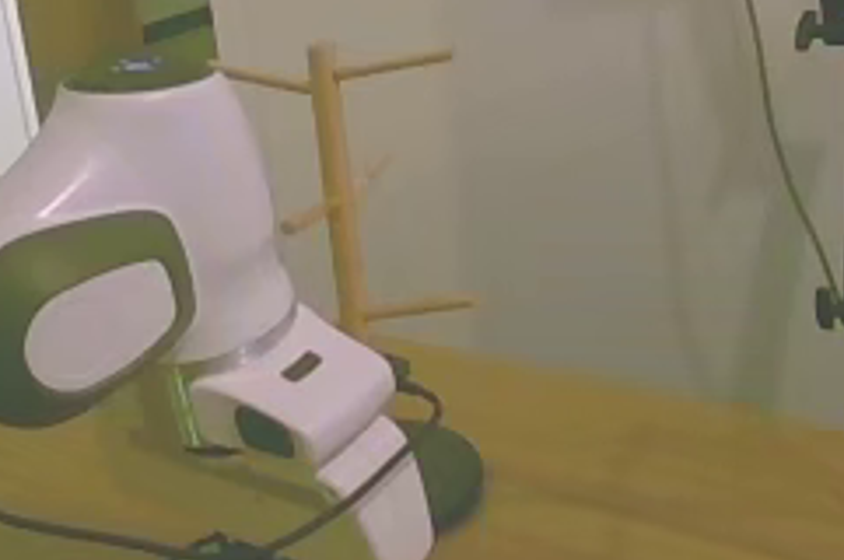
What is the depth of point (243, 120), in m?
0.62
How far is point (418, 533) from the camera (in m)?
0.64
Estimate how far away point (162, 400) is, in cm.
64.0
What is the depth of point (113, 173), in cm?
58.1
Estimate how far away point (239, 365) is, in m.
0.63
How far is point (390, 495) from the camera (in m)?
0.62
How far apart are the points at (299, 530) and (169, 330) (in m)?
0.14
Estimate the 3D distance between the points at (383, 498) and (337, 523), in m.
0.03
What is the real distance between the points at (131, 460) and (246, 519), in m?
0.08
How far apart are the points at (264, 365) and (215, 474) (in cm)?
8.8
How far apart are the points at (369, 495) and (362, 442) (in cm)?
2.3
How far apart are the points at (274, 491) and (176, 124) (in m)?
0.19
